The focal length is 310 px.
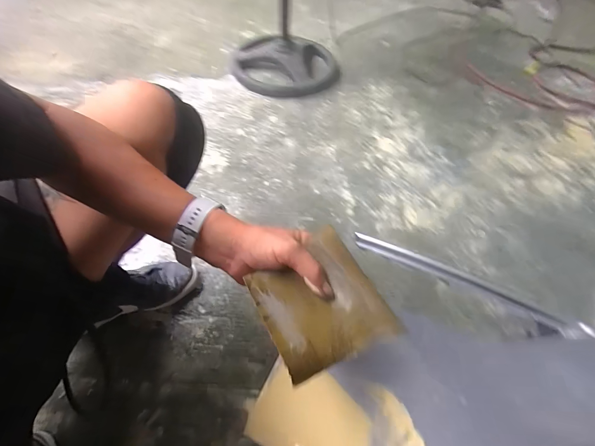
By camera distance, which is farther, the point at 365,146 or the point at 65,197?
the point at 365,146

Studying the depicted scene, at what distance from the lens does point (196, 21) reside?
144.8cm

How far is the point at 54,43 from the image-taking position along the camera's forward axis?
134.5 centimetres

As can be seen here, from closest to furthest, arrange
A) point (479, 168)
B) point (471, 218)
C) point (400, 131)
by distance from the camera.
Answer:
point (471, 218)
point (479, 168)
point (400, 131)

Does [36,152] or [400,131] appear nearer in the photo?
[36,152]

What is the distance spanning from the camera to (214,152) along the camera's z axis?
0.975 m

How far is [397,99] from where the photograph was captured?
48.33 inches

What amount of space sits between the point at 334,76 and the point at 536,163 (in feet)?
2.563

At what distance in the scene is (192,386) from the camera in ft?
1.946

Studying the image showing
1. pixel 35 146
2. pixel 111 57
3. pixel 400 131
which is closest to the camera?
pixel 35 146

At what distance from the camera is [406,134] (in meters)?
1.073

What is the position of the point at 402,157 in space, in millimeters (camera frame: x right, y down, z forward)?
(339, -213, 1000)

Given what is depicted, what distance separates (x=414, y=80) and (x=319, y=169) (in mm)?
695

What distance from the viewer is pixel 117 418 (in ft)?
1.837

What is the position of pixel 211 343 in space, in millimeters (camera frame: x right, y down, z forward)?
(-179, 250, 644)

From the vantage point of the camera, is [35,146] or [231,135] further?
[231,135]

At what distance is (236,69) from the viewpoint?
3.896ft

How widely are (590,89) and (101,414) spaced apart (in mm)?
1978

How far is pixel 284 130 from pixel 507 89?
977 mm

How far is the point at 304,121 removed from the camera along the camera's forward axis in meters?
1.082

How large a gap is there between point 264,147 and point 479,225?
2.234 ft

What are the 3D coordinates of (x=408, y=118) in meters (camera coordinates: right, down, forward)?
(0.405, -0.382, 1.129)

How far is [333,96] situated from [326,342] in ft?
3.531
